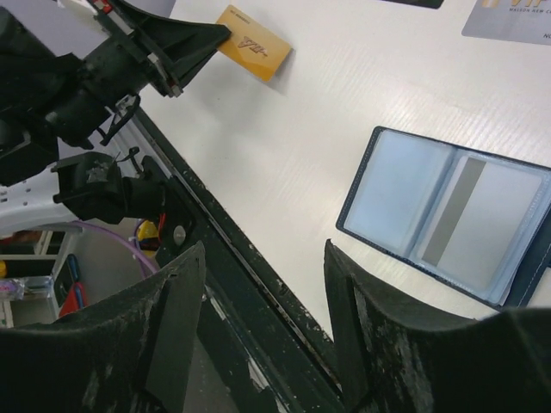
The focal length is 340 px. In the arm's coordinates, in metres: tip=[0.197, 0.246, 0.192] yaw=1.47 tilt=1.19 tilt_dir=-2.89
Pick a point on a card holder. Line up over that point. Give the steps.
Card holder: pixel (460, 212)
Where the gripper would land: (408, 259)
Error right in the picture ≈ 0.043 m
Error up in the picture ≈ 0.033 m
Picture right, in the arm's axes = (cos(yaw), sin(yaw)) = (cos(1.47), sin(1.47)) = (0.101, 0.995)
Picture up, in the arm's axes = (-sin(yaw), cos(yaw)) = (-0.995, 0.101)
Move = error right × picture right + error up × picture up = 0.043 × (0.101, 0.995) + 0.033 × (-0.995, 0.101) = (-0.028, 0.046) m
New position = tip + move = (0.197, 0.246) + (-0.028, 0.046) = (0.169, 0.292) m
Length of the move = √((-0.028)² + 0.046²) = 0.054 m
Lined up before the move (within 0.02 m)? 0.054 ≥ 0.02, so no
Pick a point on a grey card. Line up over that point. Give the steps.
Grey card: pixel (513, 21)
Where the gripper would land: (408, 259)
Error right in the picture ≈ 0.093 m
Error up in the picture ≈ 0.172 m
Picture right, in the arm's axes = (cos(yaw), sin(yaw)) = (cos(1.47), sin(1.47)) = (0.101, 0.995)
Picture up, in the arm's axes = (-sin(yaw), cos(yaw)) = (-0.995, 0.101)
Move = error right × picture right + error up × picture up = 0.093 × (0.101, 0.995) + 0.172 × (-0.995, 0.101) = (-0.162, 0.110) m
New position = tip + move = (0.197, 0.246) + (-0.162, 0.110) = (0.035, 0.356) m
Length of the move = √((-0.162)² + 0.110²) = 0.196 m
Lined up before the move (within 0.02 m)? 0.196 ≥ 0.02, so no
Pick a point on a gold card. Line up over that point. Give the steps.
Gold card: pixel (251, 46)
Where the gripper would land: (408, 259)
Error right in the picture ≈ -0.137 m
Error up in the picture ≈ 0.239 m
Picture right, in the arm's axes = (cos(yaw), sin(yaw)) = (cos(1.47), sin(1.47)) = (0.101, 0.995)
Picture up, in the arm's axes = (-sin(yaw), cos(yaw)) = (-0.995, 0.101)
Move = error right × picture right + error up × picture up = -0.137 × (0.101, 0.995) + 0.239 × (-0.995, 0.101) = (-0.252, -0.112) m
New position = tip + move = (0.197, 0.246) + (-0.252, -0.112) = (-0.055, 0.134) m
Length of the move = √((-0.252)² + (-0.112)²) = 0.276 m
Lined up before the move (within 0.02 m)? 0.276 ≥ 0.02, so no
